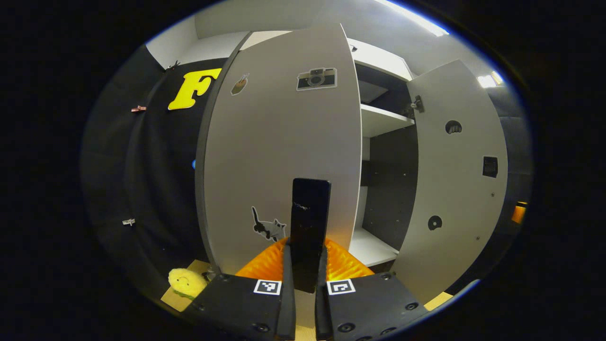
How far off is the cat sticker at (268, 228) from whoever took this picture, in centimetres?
14.1

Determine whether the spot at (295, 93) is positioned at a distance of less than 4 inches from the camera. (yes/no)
no

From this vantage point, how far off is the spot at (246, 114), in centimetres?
13.4

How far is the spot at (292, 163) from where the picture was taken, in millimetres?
140

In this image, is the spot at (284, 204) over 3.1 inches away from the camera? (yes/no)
yes

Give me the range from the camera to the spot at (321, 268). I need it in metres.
0.080

